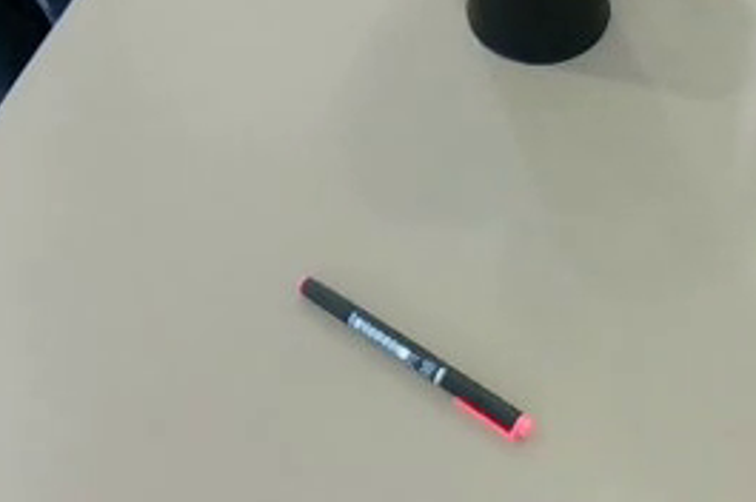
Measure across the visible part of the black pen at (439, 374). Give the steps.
Real span: about 13.4 cm
Endpoints: (301, 282), (527, 433)
Apparent span = sqrt((527 - 301)^2 + (433 - 282)^2) = 272 px
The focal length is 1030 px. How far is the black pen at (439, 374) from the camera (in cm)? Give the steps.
Depth = focal length * real span / apparent span = 1030 * 13.4 / 272 = 50.7 cm
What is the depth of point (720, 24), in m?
0.560
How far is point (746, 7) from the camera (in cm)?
56.2
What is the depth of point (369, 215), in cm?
53.5
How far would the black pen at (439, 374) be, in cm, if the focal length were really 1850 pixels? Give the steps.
Depth = focal length * real span / apparent span = 1850 * 13.4 / 272 = 91.1 cm
